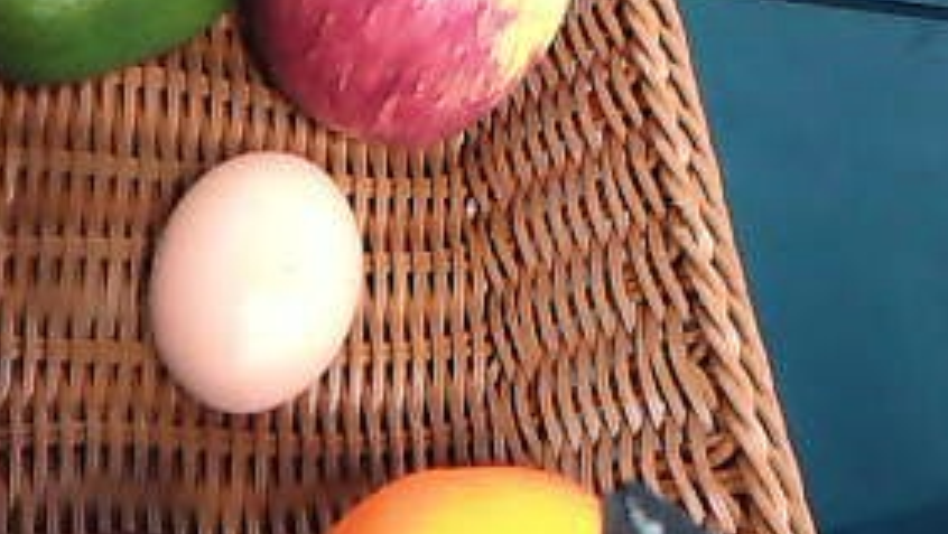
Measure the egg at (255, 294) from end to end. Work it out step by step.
Physical size ≈ 5.5 cm
Edge pixels: (255, 152), (255, 411)
Apparent size = 411 − 152 = 259 px
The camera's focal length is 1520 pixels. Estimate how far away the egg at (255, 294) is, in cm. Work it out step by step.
Distance = focal length × physical size ÷ apparent size = 1520 × 5.5 ÷ 259 = 32.3 cm
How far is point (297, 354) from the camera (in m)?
0.31
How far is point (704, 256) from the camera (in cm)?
32.7
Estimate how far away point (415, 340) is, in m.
0.36
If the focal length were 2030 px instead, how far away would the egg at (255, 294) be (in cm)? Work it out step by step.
Distance = focal length × physical size ÷ apparent size = 2030 × 5.5 ÷ 259 = 43.1 cm
